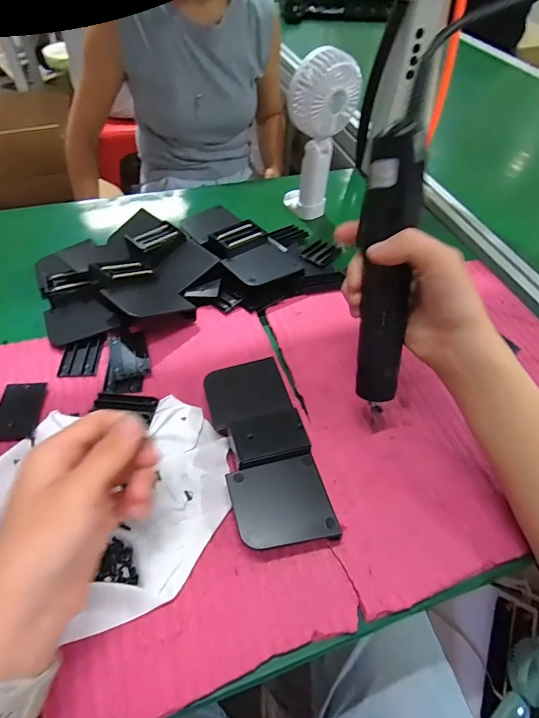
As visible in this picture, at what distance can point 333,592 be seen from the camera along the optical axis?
11.16 inches

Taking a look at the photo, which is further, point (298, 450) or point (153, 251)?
point (153, 251)

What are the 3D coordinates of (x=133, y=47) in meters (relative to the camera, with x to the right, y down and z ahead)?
(-0.244, -0.561, 0.734)

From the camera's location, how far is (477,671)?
787mm

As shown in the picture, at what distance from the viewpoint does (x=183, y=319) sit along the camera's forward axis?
42.9 centimetres

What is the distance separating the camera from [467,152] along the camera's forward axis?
1474 millimetres

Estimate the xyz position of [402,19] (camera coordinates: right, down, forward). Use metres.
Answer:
(0.170, -0.432, 0.519)

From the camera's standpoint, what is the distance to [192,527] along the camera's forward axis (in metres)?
0.302

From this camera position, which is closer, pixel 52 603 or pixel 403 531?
pixel 52 603

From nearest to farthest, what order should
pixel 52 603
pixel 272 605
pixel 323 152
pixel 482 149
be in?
pixel 52 603 < pixel 272 605 < pixel 323 152 < pixel 482 149

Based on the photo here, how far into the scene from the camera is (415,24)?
51.6 cm

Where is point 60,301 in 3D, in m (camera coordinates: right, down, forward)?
(-0.220, -0.060, 0.430)

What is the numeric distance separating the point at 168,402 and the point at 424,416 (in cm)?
23.5

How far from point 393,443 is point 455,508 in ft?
0.224

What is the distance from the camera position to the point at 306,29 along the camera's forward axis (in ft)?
4.269

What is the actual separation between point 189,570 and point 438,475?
0.698 feet

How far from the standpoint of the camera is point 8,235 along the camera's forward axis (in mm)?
606

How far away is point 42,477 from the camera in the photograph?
0.219 meters

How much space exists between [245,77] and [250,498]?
83.7 centimetres

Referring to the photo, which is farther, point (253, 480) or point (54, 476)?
point (253, 480)

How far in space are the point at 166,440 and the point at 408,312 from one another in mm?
220

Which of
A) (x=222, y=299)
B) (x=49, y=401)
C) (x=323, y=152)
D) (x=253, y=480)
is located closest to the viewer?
(x=253, y=480)

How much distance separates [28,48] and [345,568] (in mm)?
2567
